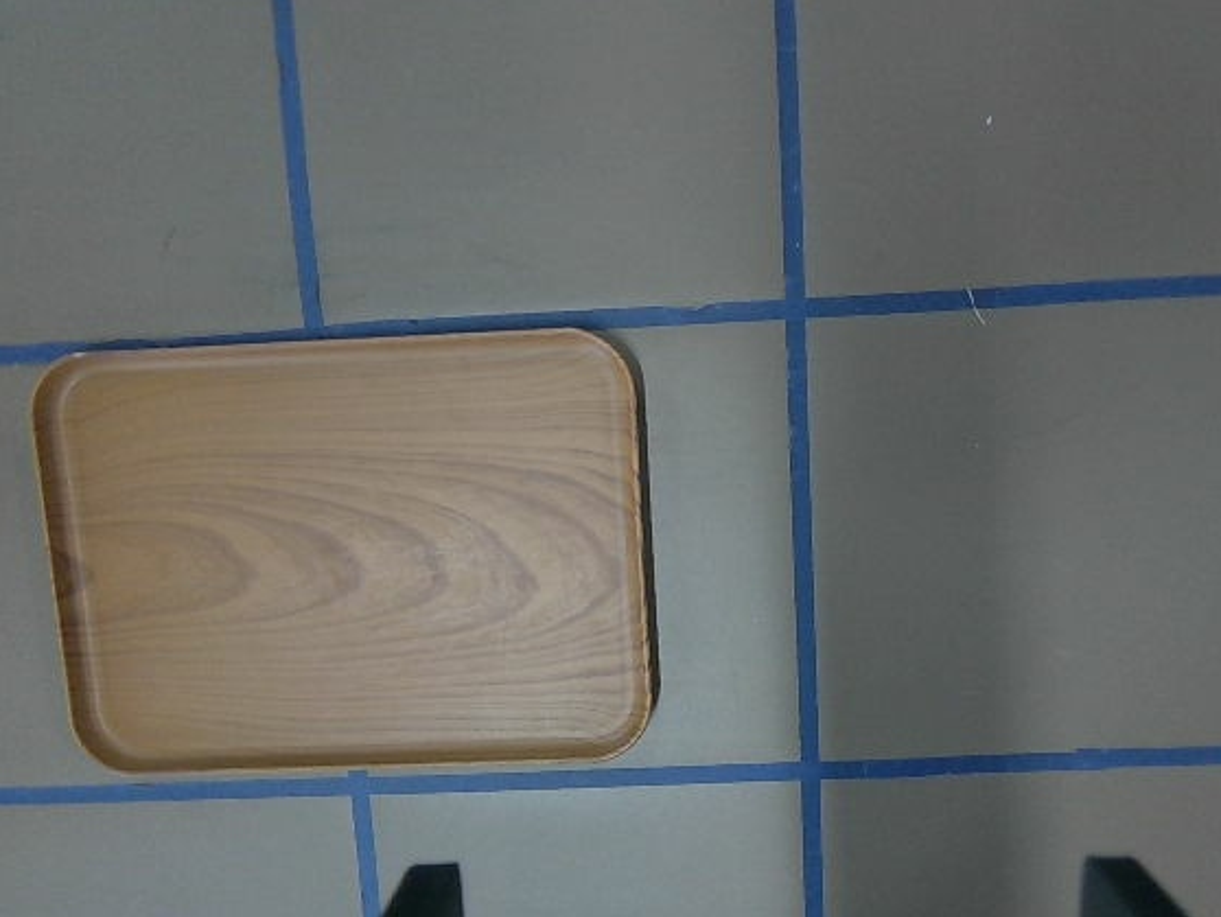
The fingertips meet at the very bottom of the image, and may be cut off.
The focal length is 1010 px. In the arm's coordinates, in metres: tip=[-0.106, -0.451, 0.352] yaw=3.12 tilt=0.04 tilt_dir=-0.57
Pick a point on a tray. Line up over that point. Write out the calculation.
Tray: at (353, 550)
Spot straight below the gripper: (738, 566)
Error right in the image ≈ -0.200 m
Error up in the image ≈ 0.012 m
Image right, in the arm's axes = (cos(yaw), sin(yaw)) = (cos(3.12), sin(3.12)) = (-1.000, 0.022)
Image up, in the arm's axes = (-sin(yaw), cos(yaw)) = (-0.022, -1.000)
Move = error right * image right + error up * image up = -0.200 * (-1.000, 0.022) + 0.012 * (-0.022, -1.000) = (0.200, -0.016) m
New position = tip + move = (-0.106, -0.451) + (0.200, -0.016) = (0.094, -0.467) m
Distance to move = sqrt(0.200^2 + (-0.016)^2) = 0.201 m
Lined up to begin with (within 0.02 m)? 0.201 >= 0.02, so no
